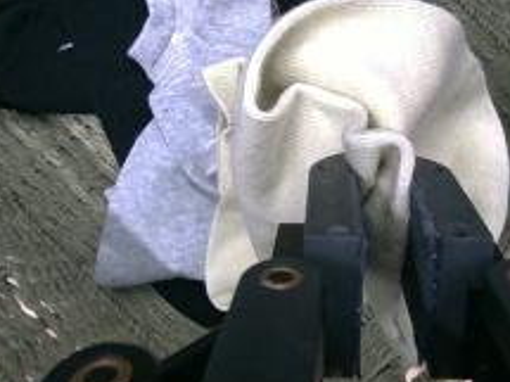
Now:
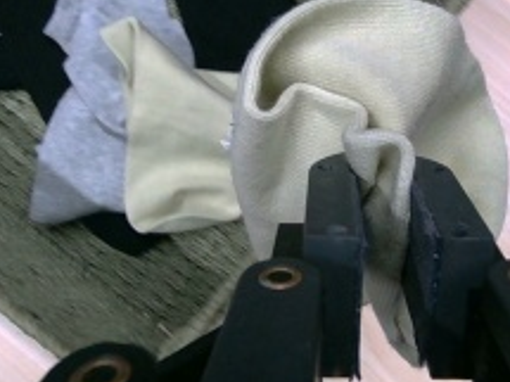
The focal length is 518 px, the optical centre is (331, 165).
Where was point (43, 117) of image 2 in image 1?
[115, 151]
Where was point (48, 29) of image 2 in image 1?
[132, 50]
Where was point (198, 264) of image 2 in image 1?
hidden
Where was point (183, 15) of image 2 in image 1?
hidden
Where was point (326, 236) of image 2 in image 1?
on the gripper
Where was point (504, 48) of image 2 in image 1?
out of view
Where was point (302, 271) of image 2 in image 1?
on the gripper
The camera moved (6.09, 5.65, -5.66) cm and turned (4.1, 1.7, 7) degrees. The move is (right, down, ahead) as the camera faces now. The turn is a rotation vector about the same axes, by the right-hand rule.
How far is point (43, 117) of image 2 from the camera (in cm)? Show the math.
Same point in image 1: (115, 151)
Lens distortion: small
Corrected for the turn = (115, 151) rotated by (-4.1, -1.7, -7) degrees = (98, 216)
Shift in y = 216 - 117 = 99 px
Pixels from centre = 216 - 165 = 51 px
Depth = (focal length × move down - pixels from centre × move ahead) / shift = (518 × 5.65 - 51 × (-5.66)) / 99 = (2926.7 - (-288.66)) / 99 = 3215.36 / 99 = 32.5 cm
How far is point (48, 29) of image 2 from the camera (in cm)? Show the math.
Same point in image 1: (132, 50)
Lens distortion: small
Corrected for the turn = (132, 50) rotated by (-4.1, -1.7, -7) degrees = (106, 113)
Shift in y = 113 - 29 = 84 px
Pixels from centre = 113 - 165 = -52 px
Depth = (focal length × move down - pixels from centre × move ahead) / shift = (518 × 5.65 - (-52) × (-5.66)) / 84 = (2926.7 - 294.32) / 84 = 2632.38 / 84 = 31.3 cm
